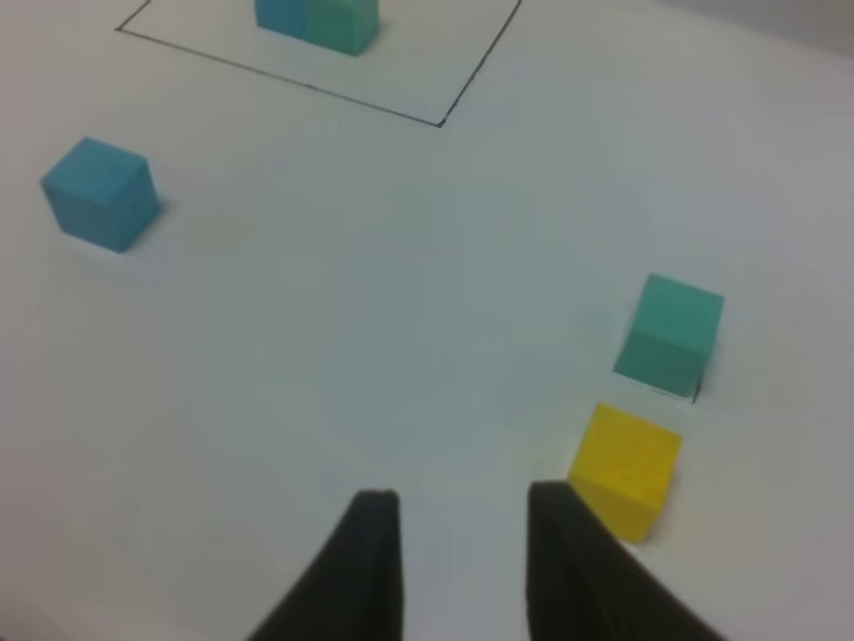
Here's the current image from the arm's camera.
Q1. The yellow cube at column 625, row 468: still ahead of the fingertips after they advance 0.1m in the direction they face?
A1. yep

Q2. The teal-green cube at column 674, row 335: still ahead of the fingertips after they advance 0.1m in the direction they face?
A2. yep

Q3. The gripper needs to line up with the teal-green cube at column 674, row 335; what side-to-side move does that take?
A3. 0.127m to the right

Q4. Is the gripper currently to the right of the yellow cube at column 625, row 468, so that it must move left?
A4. nope

